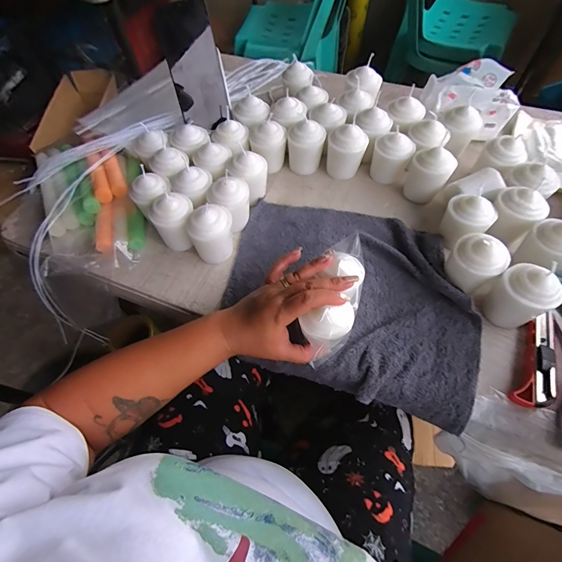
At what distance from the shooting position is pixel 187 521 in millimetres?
214

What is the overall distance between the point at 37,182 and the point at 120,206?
17.3 centimetres

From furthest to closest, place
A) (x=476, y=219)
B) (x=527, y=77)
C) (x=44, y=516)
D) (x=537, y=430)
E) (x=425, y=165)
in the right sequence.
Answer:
(x=527, y=77) > (x=425, y=165) > (x=476, y=219) > (x=537, y=430) > (x=44, y=516)

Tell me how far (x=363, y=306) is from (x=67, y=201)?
1.467ft

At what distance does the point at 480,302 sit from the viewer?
1.389ft

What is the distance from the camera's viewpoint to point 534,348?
385 mm

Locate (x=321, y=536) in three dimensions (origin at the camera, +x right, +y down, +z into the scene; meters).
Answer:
(0.029, 0.184, 0.234)

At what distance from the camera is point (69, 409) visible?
1.015ft

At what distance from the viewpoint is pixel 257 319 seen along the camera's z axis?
0.356 m

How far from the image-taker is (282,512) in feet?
0.796

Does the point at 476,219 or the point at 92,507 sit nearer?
the point at 92,507

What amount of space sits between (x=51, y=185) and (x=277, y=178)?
369mm

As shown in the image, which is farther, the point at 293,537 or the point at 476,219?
the point at 476,219

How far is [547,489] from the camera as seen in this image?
1.353 ft

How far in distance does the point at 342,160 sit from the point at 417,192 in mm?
120

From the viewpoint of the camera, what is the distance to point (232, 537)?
0.212 metres

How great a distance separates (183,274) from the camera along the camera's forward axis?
451 millimetres

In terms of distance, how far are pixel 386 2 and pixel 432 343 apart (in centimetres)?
218.2

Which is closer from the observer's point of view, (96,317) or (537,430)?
(537,430)

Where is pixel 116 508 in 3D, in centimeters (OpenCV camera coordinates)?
(-10.9, 14.9, 20.7)

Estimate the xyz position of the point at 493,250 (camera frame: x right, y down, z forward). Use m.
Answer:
(0.234, -0.033, 0.387)

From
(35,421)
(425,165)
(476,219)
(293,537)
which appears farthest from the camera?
(425,165)

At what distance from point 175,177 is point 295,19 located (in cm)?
138.8
